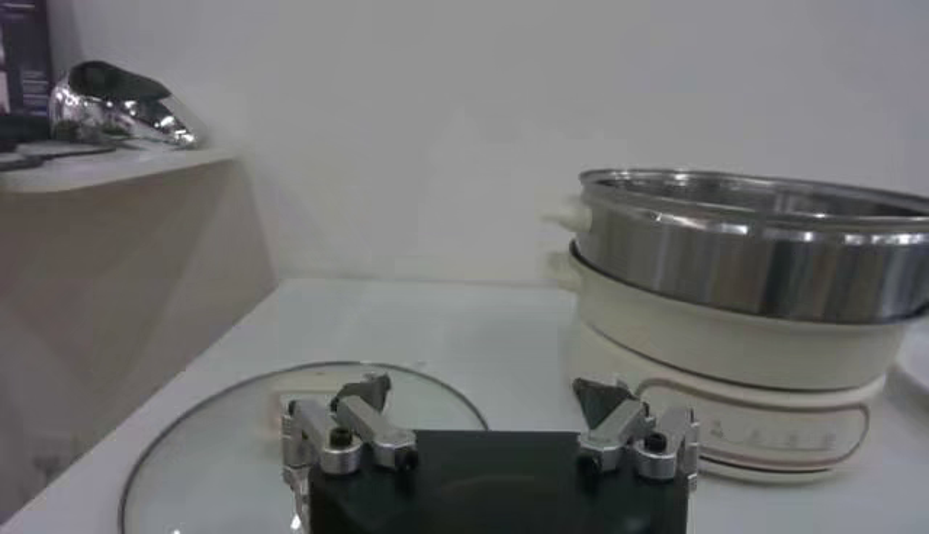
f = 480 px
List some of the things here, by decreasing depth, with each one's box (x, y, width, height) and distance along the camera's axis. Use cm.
shiny silver appliance: [49, 61, 154, 87]; 65.3 cm
white electric cooker: [547, 168, 382, 315]; 31.9 cm
stainless steel steamer pot: [576, 168, 353, 157]; 31.6 cm

